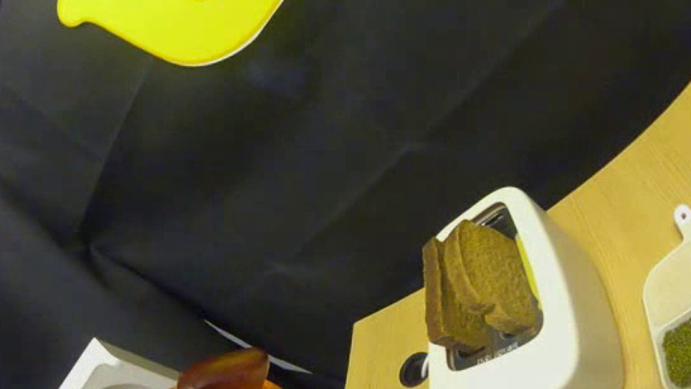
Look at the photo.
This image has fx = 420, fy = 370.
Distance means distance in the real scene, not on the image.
Measured point to point, the spot at column 25, row 119 and the spot at column 396, row 166 are 598 millimetres apart.
Between the spot at column 375, row 294 and the spot at column 242, row 63, the distance is 454 millimetres.
Checking the spot at column 396, row 166 against the spot at column 387, row 304, the farther from the camera turns out to be the spot at column 387, row 304.
The camera sees the spot at column 33, row 136 at a depth of 525 millimetres.
Measured from the camera, the spot at column 242, row 63 is 480 millimetres away.
